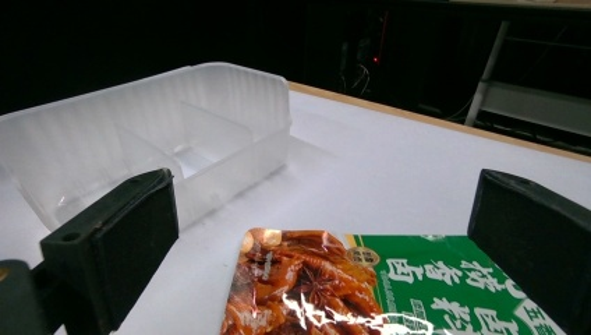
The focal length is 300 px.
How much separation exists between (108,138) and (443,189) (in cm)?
34.4

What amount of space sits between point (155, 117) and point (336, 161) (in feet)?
0.686

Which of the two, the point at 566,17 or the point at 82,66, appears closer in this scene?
the point at 566,17

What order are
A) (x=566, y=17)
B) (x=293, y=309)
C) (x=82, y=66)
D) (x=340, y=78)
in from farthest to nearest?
(x=340, y=78) > (x=82, y=66) > (x=566, y=17) > (x=293, y=309)

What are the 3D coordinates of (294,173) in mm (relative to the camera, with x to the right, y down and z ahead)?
(0, 7, 330)

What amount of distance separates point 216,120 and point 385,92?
182.5 centimetres

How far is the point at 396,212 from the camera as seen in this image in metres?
0.277

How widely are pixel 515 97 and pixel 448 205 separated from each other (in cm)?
139.2

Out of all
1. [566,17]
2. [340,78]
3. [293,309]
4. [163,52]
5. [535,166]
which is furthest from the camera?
[340,78]

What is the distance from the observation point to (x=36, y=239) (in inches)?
10.05

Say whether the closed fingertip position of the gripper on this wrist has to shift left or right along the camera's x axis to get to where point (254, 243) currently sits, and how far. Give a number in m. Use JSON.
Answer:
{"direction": "left", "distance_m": 0.041}

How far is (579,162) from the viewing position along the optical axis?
34.7 centimetres

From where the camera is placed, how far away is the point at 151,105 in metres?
0.329

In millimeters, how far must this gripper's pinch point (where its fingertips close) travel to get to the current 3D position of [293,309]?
112

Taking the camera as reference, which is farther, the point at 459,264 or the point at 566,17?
the point at 566,17

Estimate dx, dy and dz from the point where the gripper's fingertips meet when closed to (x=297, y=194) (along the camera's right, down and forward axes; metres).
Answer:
(-0.006, 0.021, 0.189)

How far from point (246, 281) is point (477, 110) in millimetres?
1567

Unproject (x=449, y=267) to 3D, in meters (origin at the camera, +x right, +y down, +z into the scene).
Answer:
(0.110, 0.071, 0.215)

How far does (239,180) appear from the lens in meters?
0.290

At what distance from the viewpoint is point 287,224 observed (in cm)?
26.7

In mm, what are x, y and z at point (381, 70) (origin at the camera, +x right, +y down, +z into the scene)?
(553, -620, 1941)

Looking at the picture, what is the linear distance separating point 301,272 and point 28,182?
240mm

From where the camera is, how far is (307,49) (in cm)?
147.7

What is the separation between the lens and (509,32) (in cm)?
128.9

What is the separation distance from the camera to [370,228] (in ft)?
0.860

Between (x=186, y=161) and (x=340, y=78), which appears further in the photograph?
(x=340, y=78)

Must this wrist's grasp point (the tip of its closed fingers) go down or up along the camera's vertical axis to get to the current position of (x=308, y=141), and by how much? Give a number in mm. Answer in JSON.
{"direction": "up", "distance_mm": 39}
